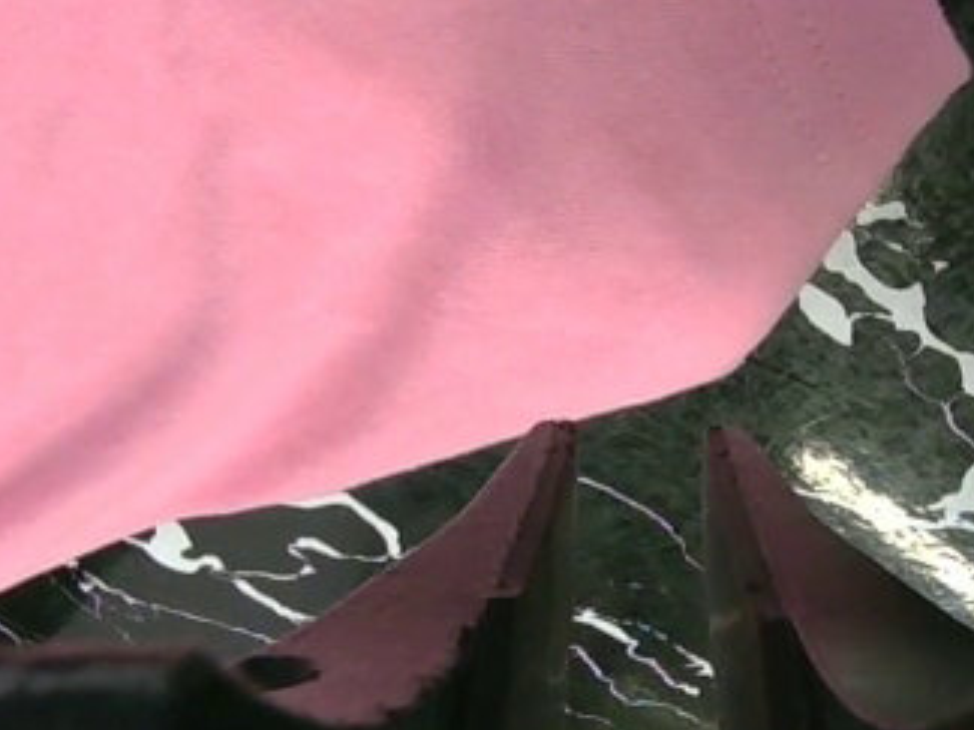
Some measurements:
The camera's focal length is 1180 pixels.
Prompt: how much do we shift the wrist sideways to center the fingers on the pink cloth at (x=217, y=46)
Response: Left: 6.3 centimetres

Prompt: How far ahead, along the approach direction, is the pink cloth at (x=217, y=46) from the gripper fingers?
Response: 6.1 centimetres

